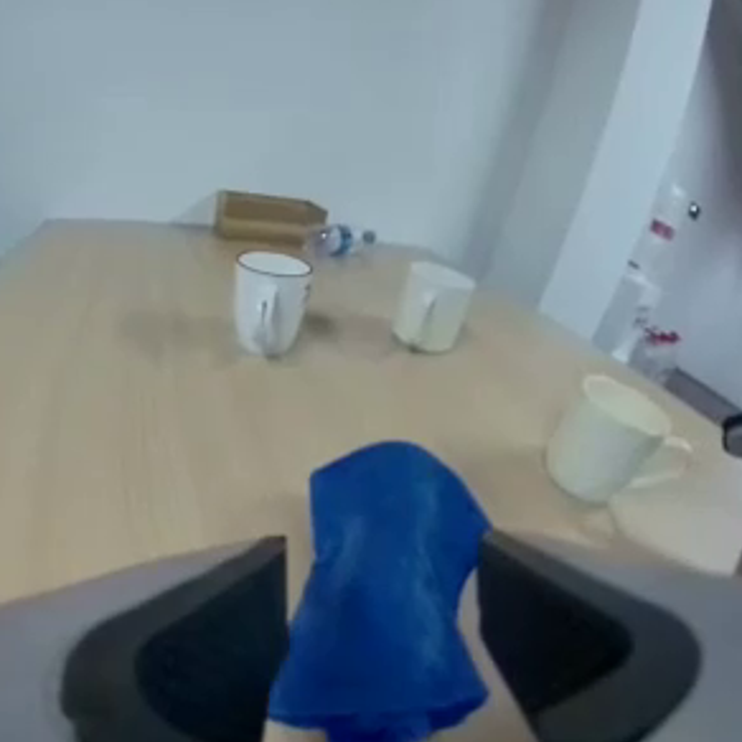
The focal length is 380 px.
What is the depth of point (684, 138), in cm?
157.7
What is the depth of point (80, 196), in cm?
66.1
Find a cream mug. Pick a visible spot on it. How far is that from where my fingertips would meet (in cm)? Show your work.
Where the fingertips would meet: at (388, 527), depth: about 11.0 cm
Cream mug: at (433, 308), depth: about 45.6 cm
Forward = object depth - fingertip depth = 45.6 - 11.0 = 34.6 cm
Right of the fingertips: about 7.7 cm
Down from the fingertips: about -10.6 cm
Distance = sqrt(forward^2 + right^2 + down^2) = sqrt(34.6^2 + 7.7^2 + (-10.6)^2) = 37.0 cm
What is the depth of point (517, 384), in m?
0.476
